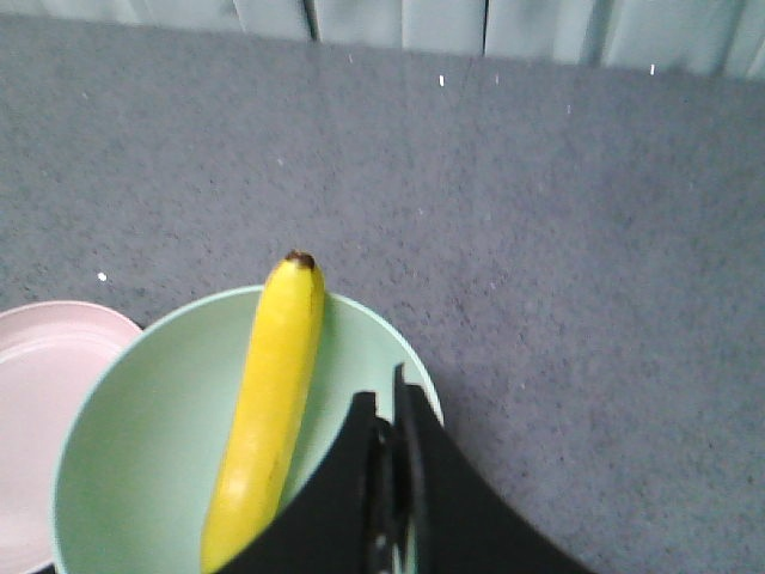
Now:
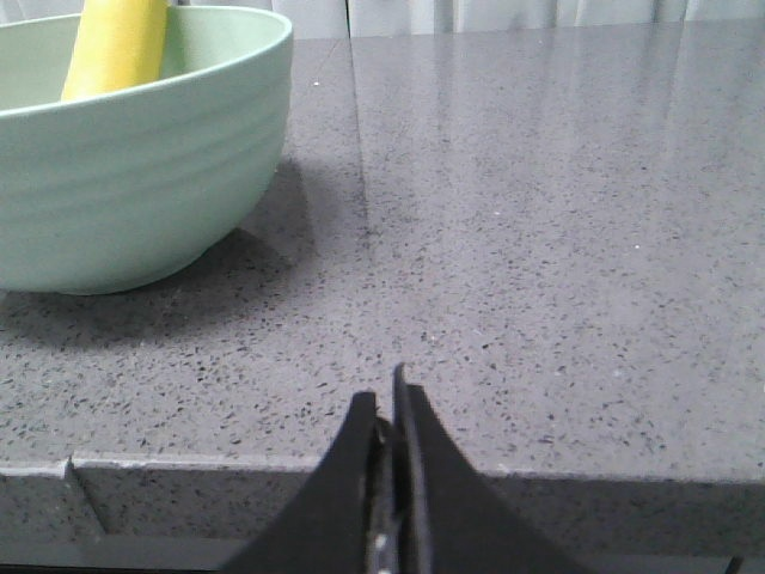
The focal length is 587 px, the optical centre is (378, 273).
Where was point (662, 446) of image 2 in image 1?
out of view
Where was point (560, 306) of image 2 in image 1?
out of view
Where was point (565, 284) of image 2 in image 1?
out of view
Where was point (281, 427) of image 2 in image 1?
out of view
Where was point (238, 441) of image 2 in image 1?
out of view
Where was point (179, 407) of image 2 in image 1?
out of view
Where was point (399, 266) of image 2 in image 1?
out of view
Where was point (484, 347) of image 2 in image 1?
out of view
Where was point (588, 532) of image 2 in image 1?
out of view
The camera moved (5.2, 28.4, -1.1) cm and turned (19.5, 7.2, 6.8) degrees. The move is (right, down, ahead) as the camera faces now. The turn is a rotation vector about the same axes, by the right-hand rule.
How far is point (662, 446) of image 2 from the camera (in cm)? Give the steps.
Match in image 1: out of view, so can't triangulate
Estimated depth ≈ 18.3 cm
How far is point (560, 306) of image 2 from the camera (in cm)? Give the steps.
Match in image 1: out of view, so can't triangulate
Estimated depth ≈ 24.4 cm
